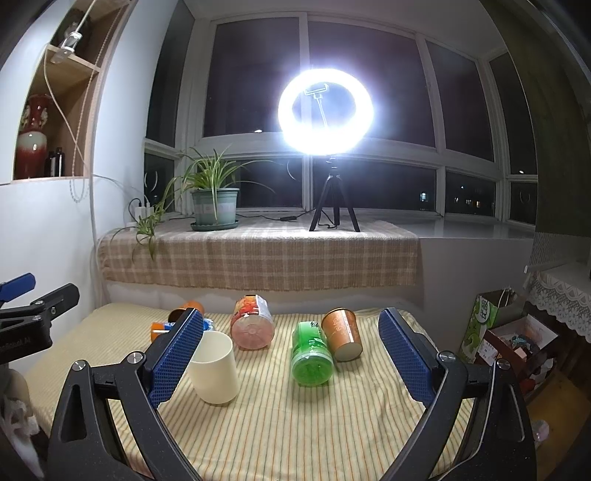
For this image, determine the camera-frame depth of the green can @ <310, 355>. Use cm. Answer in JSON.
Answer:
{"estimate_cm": 30}
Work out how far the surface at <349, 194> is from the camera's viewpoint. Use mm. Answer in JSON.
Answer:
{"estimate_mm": 1246}
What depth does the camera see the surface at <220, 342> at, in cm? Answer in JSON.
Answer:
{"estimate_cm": 29}
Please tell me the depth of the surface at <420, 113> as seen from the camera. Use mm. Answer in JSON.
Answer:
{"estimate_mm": 1122}
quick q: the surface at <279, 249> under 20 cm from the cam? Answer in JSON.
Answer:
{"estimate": false}
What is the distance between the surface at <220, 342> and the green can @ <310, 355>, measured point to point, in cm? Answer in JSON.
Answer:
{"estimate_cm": 13}
